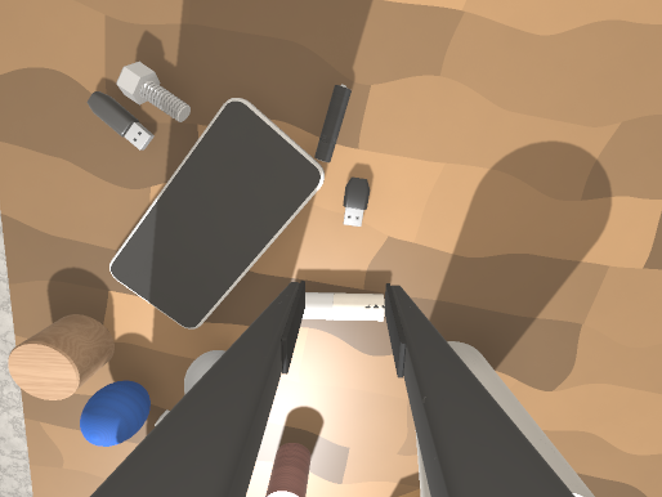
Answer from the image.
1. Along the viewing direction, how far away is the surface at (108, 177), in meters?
0.217 m, roughly.
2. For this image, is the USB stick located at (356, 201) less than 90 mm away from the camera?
no
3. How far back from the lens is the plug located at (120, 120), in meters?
About 0.194 m.
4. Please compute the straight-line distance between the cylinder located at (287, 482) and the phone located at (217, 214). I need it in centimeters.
That's roughly 20.7 cm.
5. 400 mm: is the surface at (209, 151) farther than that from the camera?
no
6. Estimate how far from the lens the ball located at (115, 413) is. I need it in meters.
0.239 m, roughly.
